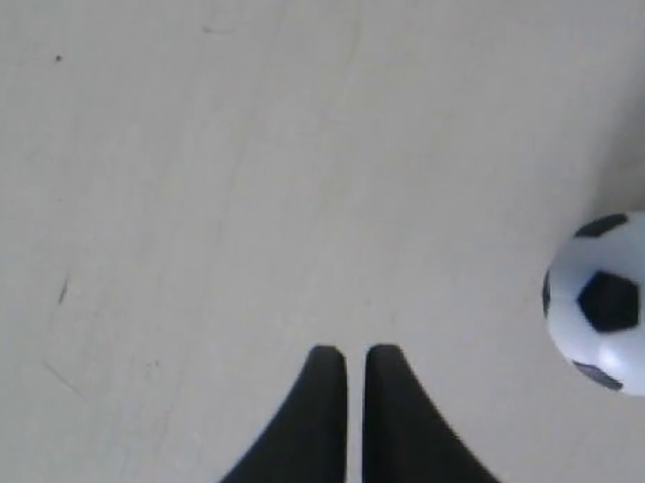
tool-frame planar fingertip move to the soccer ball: 5.0 centimetres right / 1.4 centimetres up
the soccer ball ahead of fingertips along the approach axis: 0.7 centimetres
